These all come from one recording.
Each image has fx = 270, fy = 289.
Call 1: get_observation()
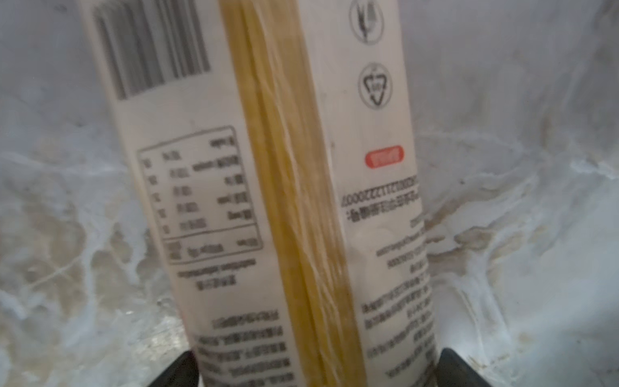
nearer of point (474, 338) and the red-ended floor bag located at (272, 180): the red-ended floor bag located at (272, 180)
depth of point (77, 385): 101mm
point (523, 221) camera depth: 109mm
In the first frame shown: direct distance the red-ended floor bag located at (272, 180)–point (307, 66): 28mm
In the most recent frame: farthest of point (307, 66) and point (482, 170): point (482, 170)
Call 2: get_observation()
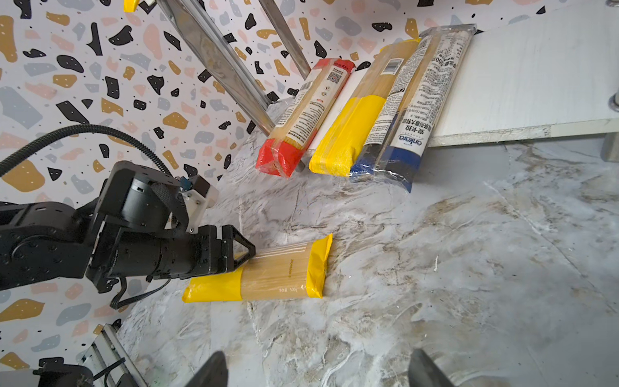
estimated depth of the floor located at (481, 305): 258mm
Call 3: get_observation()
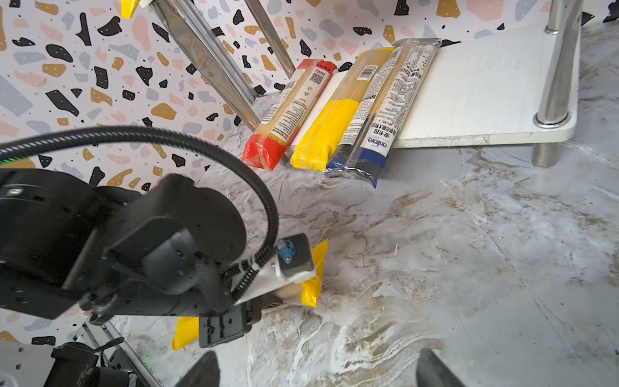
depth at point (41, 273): 164mm
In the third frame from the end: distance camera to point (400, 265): 79mm
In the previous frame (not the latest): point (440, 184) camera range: 368mm
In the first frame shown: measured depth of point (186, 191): 71mm
